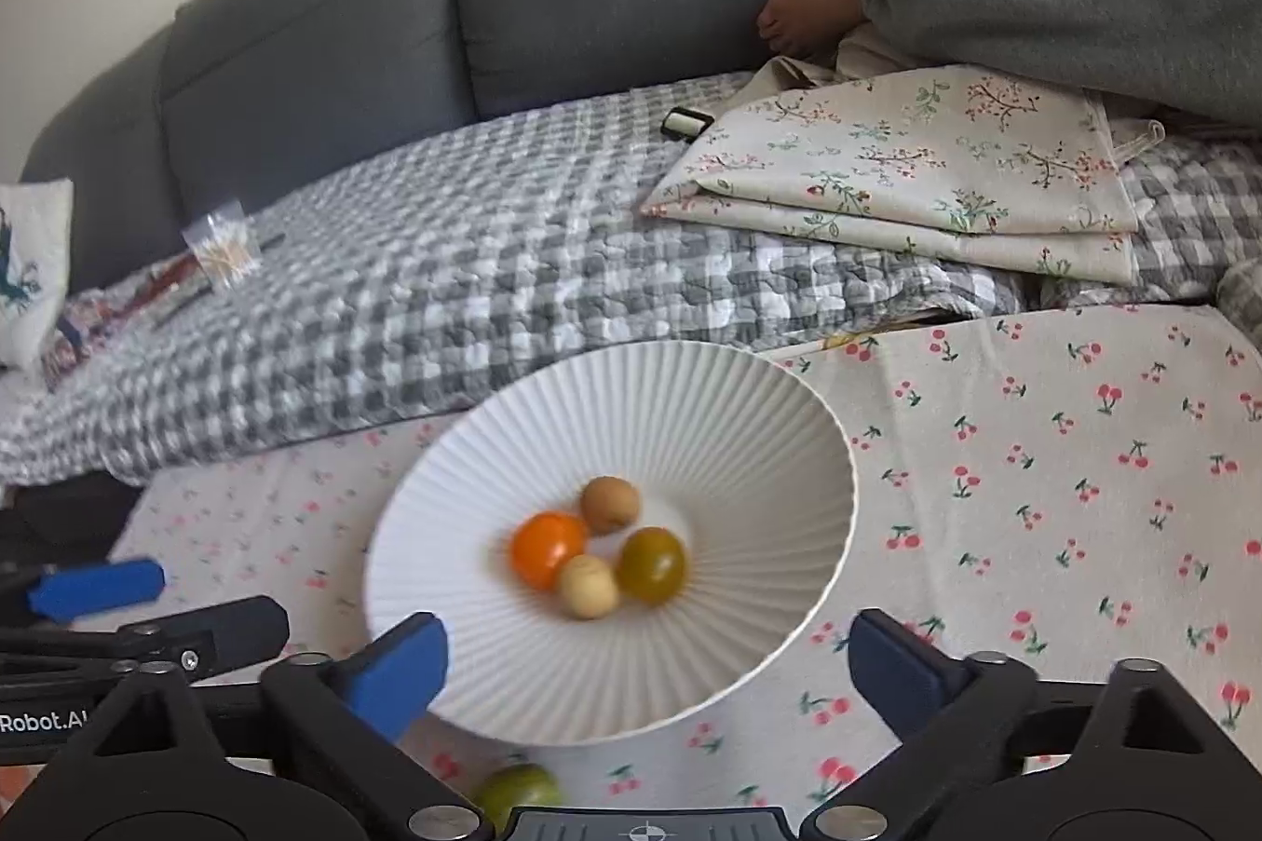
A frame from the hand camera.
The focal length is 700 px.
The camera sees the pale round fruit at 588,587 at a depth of 0.279 metres.
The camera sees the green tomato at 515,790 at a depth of 0.224 metres.
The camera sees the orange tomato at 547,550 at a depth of 0.294 metres.
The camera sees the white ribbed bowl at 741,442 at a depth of 0.313 metres.
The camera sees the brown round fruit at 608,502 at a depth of 0.309 metres.
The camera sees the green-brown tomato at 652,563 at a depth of 0.277 metres.
